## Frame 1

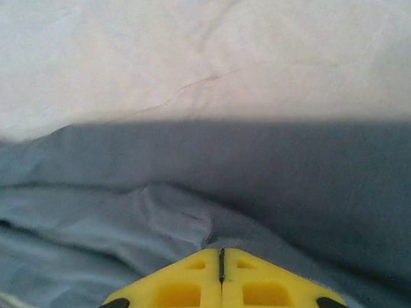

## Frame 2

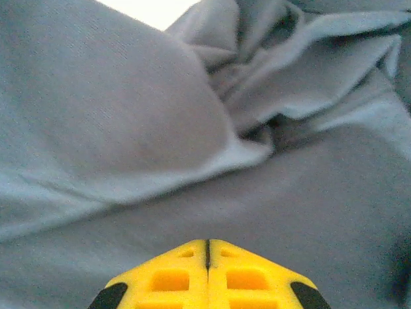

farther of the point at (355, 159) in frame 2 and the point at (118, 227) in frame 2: the point at (355, 159) in frame 2
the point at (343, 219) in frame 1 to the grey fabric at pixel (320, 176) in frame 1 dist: 2 cm
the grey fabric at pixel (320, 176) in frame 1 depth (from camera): 14 cm
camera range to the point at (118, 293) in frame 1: 7 cm
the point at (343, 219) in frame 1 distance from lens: 14 cm
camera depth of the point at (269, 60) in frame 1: 14 cm
